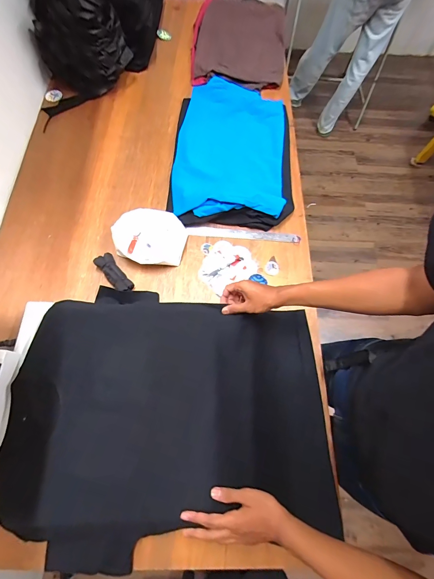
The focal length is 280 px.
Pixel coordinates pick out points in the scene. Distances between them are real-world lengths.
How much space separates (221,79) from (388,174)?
1.58 m

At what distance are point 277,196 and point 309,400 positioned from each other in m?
0.57

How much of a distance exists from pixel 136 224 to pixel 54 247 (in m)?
0.24

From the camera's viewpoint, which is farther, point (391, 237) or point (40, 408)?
point (391, 237)

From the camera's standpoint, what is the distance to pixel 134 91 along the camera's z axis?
1001 millimetres

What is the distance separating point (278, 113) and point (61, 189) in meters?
0.76

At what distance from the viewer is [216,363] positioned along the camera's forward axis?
62.8 cm

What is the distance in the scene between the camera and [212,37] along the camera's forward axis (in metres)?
1.09

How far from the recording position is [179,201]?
0.83 metres

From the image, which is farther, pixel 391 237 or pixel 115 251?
pixel 391 237

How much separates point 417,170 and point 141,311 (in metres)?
2.39

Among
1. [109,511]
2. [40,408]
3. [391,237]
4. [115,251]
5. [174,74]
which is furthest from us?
[391,237]

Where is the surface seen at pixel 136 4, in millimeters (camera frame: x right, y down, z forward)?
(-262, -927, 916)

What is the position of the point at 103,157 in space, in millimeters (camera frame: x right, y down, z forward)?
(-363, -424, 904)

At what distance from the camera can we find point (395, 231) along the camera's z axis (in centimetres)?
184.0

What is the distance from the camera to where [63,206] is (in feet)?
2.77

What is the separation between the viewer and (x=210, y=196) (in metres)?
0.78

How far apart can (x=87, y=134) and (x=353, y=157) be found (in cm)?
190.8

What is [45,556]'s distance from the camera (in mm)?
546

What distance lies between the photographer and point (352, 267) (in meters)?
1.72

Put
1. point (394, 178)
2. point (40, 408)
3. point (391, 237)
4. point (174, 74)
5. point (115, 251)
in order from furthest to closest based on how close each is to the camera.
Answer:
point (394, 178) > point (391, 237) > point (174, 74) > point (115, 251) > point (40, 408)

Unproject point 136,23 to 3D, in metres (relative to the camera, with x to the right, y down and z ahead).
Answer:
(-0.274, -0.907, 0.960)

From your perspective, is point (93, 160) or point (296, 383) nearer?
point (296, 383)
